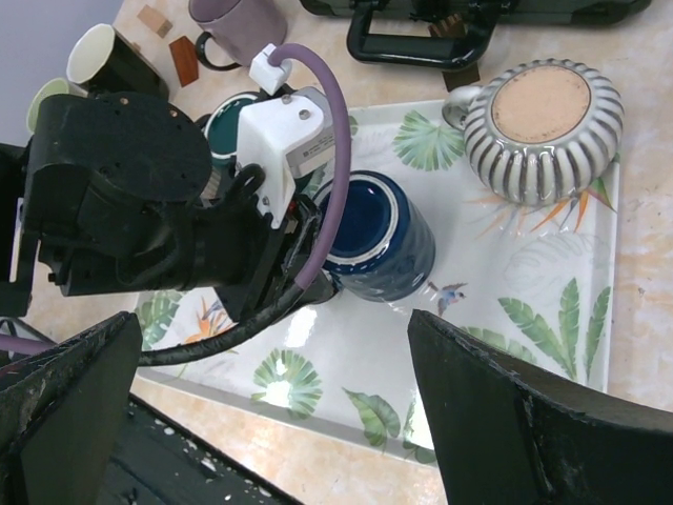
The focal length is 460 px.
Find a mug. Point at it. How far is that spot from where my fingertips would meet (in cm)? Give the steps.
Where the fingertips would meet: pixel (273, 318), depth: about 14.9 cm
Mug: pixel (539, 121), depth: about 29.9 cm
Ahead = object depth - fingertip depth = 29.9 - 14.9 = 15.0 cm
Right of the fingertips: about 17.3 cm
Down from the fingertips: about -10.9 cm
Straight-line distance = sqrt(ahead^2 + right^2 + down^2) = sqrt(15.0^2 + 17.3^2 + (-10.9)^2) = 25.4 cm
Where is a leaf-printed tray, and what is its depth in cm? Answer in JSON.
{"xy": [320, 374], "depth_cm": 40.2}
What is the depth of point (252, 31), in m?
0.52
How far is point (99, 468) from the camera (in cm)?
11.5
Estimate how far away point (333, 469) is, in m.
0.38
